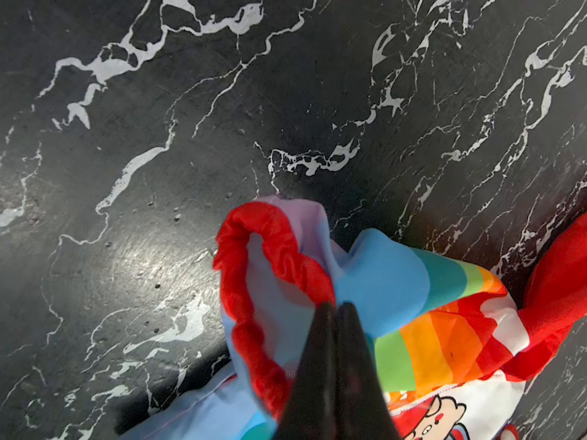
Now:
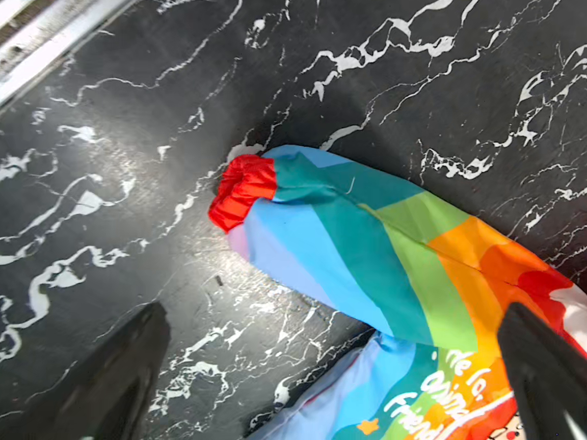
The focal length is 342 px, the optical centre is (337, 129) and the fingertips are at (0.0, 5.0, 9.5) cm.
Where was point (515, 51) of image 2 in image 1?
[350, 7]
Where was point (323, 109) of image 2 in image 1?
[97, 139]
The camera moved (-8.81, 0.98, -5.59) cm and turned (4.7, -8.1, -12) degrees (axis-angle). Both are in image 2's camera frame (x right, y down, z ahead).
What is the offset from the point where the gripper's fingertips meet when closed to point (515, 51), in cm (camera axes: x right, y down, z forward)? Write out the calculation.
Match in image 1: (350, 7)
Lens distortion: small
With the camera's turn undone = (350, 7) rotated by (-4.7, 8.1, 12) degrees = (420, 46)
Disparity in x = 420 - 515 = -95 px
Pixels from centre = 420 - 337 = 83 px
Depth = (focal length · move right - pixels from centre · move ahead) / disparity = (342 · (-8.81) - 83 · (-5.59)) / (-95) = (-3013.02 - (-463.97)) / (-95) = -2549.05 / (-95) = 26.8 cm
Right of the camera ≈ 14.0 cm
Down from the camera ≈ -5.7 cm
Offset = (right, down, depth) - fingertips = (14.0, -5.7, 26.8) - (0.0, 5.0, 9.5) = (14.0, -10.7, 17.3) cm
Between the fingers? no
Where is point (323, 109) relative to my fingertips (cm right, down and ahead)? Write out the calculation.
Match in image 1: (97, 139)
Lens distortion: small
With the camera's turn undone = (97, 139) rotated by (-4.7, 8.1, 12) degrees = (163, 124)
Disparity in x = 163 - 323 = -160 px
Pixels from centre = 163 - 337 = -174 px
Depth = (focal length · move right - pixels from centre · move ahead) / disparity = (342 · (-8.81) - (-174) · (-5.59)) / (-160) = (-3013.02 - 972.66) / (-160) = -3985.68 / (-160) = 24.9 cm
Right of the camera ≈ -1.0 cm
Down from the camera ≈ -1.3 cm
Offset = (right, down, depth) - fingertips = (-1.0, -1.3, 24.9) - (0.0, 5.0, 9.5) = (-1.0, -6.3, 15.4) cm
Between the fingers? no
